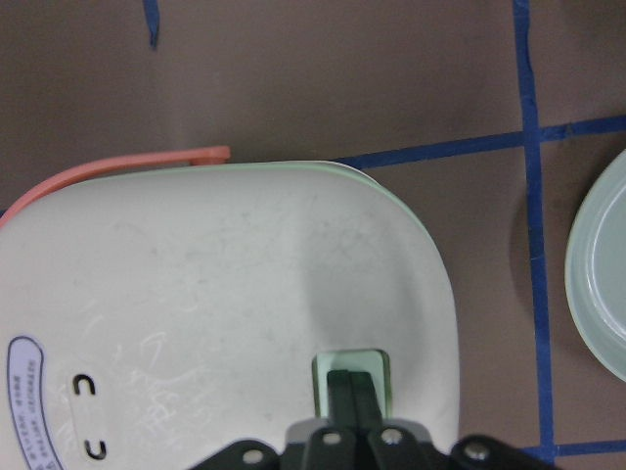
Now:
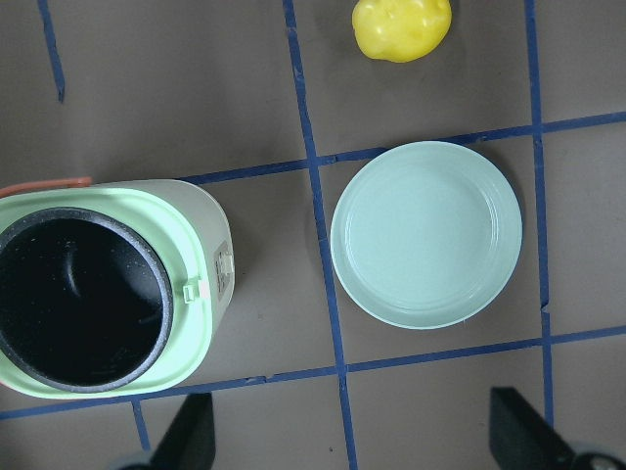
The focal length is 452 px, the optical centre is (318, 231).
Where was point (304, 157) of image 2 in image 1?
[519, 128]
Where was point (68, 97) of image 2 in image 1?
[165, 40]
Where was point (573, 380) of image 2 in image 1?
out of view
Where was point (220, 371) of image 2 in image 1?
hidden
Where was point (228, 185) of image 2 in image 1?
[396, 171]
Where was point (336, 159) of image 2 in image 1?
[571, 131]
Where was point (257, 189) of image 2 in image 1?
[441, 178]
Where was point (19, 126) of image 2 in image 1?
[92, 85]
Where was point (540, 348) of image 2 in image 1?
out of view
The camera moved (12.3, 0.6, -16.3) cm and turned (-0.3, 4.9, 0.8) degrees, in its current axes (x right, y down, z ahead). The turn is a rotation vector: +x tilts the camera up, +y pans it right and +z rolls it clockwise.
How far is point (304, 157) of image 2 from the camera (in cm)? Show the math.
Same point in image 1: (519, 128)
Lens distortion: small
Corrected for the turn = (519, 128) rotated by (0.3, -4.9, -0.8) degrees = (473, 127)
Disparity in x = 473 - 304 = 169 px
Pixels from centre = 473 - 318 = 155 px
Depth = (focal length × move right - pixels from centre × move ahead) / disparity = (452 × 12.3 - 155 × (-16.3)) / 169 = (5559.6 - (-2526.5)) / 169 = 8086.1 / 169 = 47.8 cm
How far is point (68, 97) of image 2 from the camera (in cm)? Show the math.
Same point in image 1: (165, 40)
Lens distortion: small
Corrected for the turn = (165, 40) rotated by (0.3, -4.9, -0.8) degrees = (117, 33)
Disparity in y = 33 - 97 = -64 px
Pixels from centre = 33 - 231 = -198 px
Depth = (focal length × move down - pixels from centre × move ahead) / disparity = (452 × 0.6 - (-198) × (-16.3)) / (-64) = (271.2 - 3227.4) / (-64) = -2956.2 / (-64) = 46.2 cm
